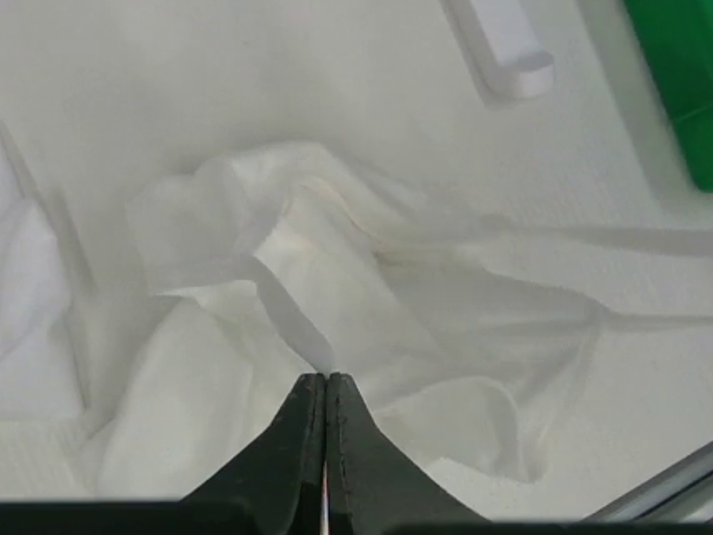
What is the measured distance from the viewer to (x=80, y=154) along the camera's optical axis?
315 millimetres

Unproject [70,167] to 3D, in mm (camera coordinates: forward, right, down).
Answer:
(313, -140, -49)

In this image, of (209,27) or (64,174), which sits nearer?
(64,174)

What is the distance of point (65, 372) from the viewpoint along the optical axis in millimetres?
282

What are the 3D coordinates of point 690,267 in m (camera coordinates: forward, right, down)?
(0.409, 0.205, 0.001)

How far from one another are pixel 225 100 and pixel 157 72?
37 millimetres

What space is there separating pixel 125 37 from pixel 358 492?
1.019ft

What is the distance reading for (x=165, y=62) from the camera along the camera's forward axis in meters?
0.334

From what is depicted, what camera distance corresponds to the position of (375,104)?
0.364 metres

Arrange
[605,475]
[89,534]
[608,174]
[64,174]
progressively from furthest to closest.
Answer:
[608,174]
[605,475]
[64,174]
[89,534]

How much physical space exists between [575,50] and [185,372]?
299 mm

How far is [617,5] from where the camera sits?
419 millimetres

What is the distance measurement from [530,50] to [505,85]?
24 millimetres

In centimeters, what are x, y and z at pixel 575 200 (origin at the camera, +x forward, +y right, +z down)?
(39.2, 12.8, -3.9)

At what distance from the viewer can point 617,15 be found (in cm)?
41.8

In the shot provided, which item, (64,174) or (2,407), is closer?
(2,407)

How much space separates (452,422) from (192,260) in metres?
0.133

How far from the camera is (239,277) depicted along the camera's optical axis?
27.4 cm

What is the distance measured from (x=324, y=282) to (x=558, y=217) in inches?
6.75

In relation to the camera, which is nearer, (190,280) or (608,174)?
(190,280)

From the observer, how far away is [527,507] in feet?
1.168

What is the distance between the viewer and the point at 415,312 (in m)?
0.295

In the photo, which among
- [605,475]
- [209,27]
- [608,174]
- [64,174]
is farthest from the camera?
[608,174]
